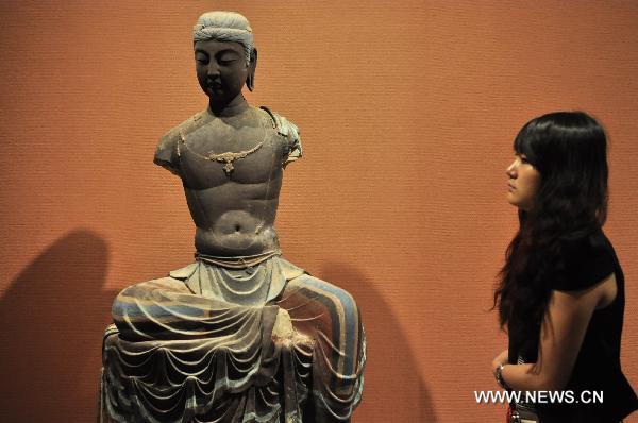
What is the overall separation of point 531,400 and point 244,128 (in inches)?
61.7

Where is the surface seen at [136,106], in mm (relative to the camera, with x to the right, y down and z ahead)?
(-810, -465, 4227)

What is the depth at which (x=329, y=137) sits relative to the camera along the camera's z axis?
4.25 meters

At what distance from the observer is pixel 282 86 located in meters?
4.23

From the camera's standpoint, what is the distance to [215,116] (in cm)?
356

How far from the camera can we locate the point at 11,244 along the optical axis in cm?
424

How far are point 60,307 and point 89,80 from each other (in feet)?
3.35

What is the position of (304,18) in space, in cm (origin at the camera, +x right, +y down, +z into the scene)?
(-6, -86, 423)

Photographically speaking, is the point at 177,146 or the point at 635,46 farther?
the point at 635,46

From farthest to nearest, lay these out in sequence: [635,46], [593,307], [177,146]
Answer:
[635,46]
[177,146]
[593,307]

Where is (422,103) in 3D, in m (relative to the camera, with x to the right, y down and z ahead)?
(0.46, -0.48, 4.21)

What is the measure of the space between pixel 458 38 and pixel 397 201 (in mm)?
770

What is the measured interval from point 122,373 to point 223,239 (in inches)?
23.4

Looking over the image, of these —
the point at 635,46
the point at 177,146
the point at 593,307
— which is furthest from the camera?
the point at 635,46

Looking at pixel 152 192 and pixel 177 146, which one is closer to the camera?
pixel 177 146

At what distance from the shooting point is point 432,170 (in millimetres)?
4219

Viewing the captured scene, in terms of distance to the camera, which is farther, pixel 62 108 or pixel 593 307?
pixel 62 108

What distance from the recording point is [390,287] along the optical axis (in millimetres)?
4234

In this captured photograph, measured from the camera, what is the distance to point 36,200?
13.9 ft

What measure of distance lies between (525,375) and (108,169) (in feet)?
7.93

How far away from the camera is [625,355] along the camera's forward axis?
4.21 meters

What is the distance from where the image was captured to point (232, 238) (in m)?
3.44

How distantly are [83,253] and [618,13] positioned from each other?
2600 mm
